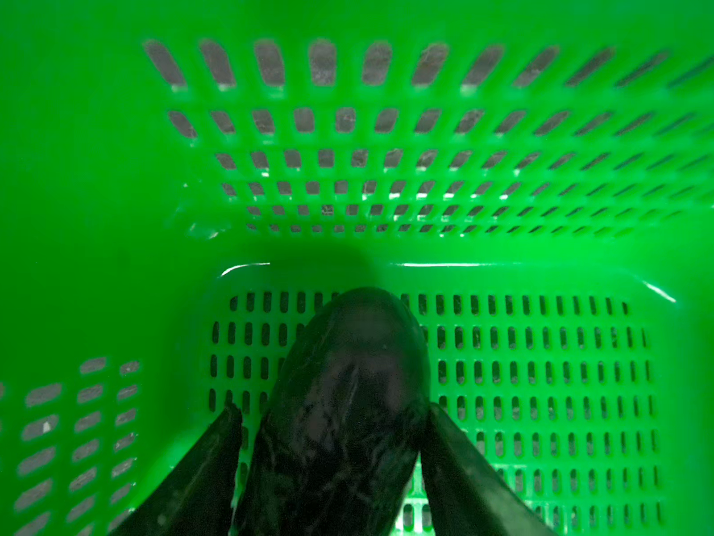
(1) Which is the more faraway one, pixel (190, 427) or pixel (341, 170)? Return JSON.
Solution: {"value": "pixel (190, 427)"}
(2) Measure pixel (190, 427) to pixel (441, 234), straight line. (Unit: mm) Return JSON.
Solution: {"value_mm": 113}
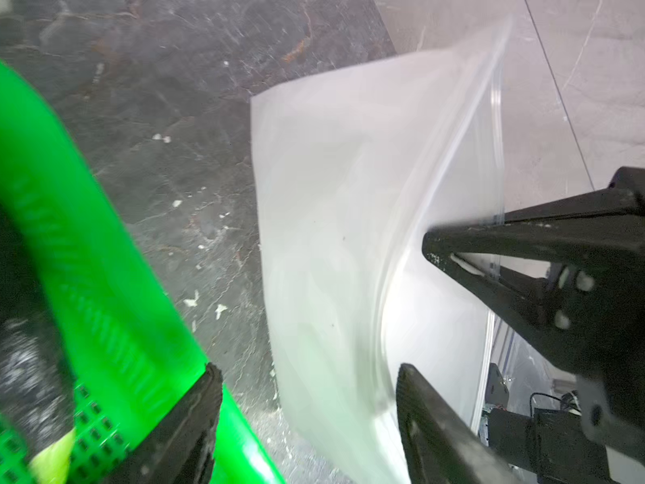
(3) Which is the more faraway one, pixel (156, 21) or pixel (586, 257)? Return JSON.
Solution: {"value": "pixel (156, 21)"}
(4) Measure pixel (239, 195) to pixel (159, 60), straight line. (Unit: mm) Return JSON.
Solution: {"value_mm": 128}
